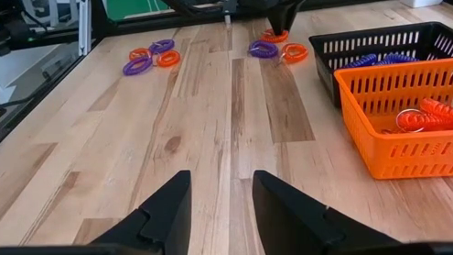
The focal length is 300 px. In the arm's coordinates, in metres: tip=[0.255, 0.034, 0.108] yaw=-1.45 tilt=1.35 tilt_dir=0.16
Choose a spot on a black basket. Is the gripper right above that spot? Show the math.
Black basket: pixel (427, 41)
Going straight down, the gripper lands: below the image
Offset right in the image ≈ 0.264 m
Offset up in the image ≈ 0.282 m
Image right, in the arm's axes = (cos(yaw), sin(yaw)) = (cos(-1.45), sin(-1.45)) = (0.121, -0.993)
Image up, in the arm's axes = (-sin(yaw), cos(yaw)) = (0.993, 0.121)
Move = offset right × image right + offset up × image up = 0.264 × (0.121, -0.993) + 0.282 × (0.993, 0.121) = (0.312, -0.228) m
New position = tip + move = (0.255, 0.034) + (0.312, -0.228) = (0.567, -0.194) m
Distance to move = √(0.312² + (-0.228)²) = 0.386 m
Lined up (within 0.02 m)? 0.386 ≥ 0.02, so no
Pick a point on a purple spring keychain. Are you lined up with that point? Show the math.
Purple spring keychain: pixel (263, 49)
Going straight down, the gripper lands: below the image
Offset right in the image ≈ 0.086 m
Offset up in the image ≈ 0.415 m
Image right, in the arm's axes = (cos(yaw), sin(yaw)) = (cos(-1.45), sin(-1.45)) = (0.121, -0.993)
Image up, in the arm's axes = (-sin(yaw), cos(yaw)) = (0.993, 0.121)
Move = offset right × image right + offset up × image up = 0.086 × (0.121, -0.993) + 0.415 × (0.993, 0.121) = (0.423, -0.035) m
New position = tip + move = (0.255, 0.034) + (0.423, -0.035) = (0.678, -0.001) m
Distance to move = √(0.423² + (-0.035)²) = 0.424 m
Lined up (within 0.02 m)? 0.424 ≥ 0.02, so no
